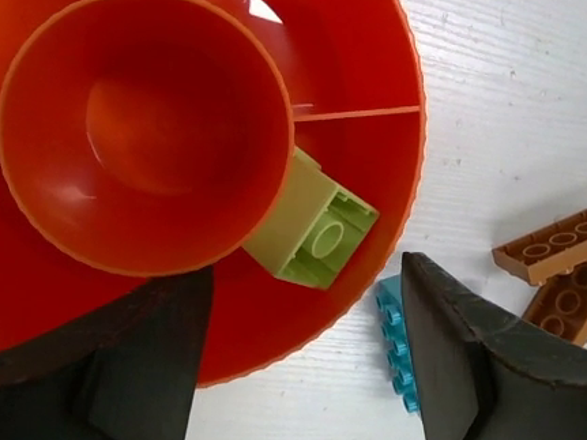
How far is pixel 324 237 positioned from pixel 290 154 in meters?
0.044

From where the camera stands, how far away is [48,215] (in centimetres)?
12.0

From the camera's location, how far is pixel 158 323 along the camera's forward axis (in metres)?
0.106

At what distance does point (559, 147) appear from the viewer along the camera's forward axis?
266 mm

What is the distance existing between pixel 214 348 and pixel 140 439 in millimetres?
67

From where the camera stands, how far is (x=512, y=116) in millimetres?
257

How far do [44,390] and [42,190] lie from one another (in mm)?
71

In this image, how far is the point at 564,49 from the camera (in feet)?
0.835

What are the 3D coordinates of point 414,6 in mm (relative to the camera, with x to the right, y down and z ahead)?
(55, -97, 236)

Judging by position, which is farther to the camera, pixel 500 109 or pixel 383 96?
pixel 500 109

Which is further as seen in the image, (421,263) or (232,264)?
(232,264)

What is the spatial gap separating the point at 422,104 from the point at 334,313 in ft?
0.220

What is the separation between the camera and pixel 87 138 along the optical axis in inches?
7.40

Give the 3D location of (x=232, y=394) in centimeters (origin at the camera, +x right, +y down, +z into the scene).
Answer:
(-2.9, 8.4, 26.1)

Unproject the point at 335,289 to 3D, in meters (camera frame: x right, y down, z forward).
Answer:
(0.013, 0.021, 0.165)

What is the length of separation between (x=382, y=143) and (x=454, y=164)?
0.103 meters

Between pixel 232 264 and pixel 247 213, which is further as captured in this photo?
pixel 232 264

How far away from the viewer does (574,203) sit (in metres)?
0.275

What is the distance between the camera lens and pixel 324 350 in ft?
0.871

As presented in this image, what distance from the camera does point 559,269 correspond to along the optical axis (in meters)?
0.245

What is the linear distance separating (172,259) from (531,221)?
210 mm

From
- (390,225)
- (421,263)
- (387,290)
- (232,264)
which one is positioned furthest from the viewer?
(387,290)

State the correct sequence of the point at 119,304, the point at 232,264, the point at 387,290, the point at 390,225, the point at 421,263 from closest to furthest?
the point at 119,304 < the point at 421,263 < the point at 390,225 < the point at 232,264 < the point at 387,290
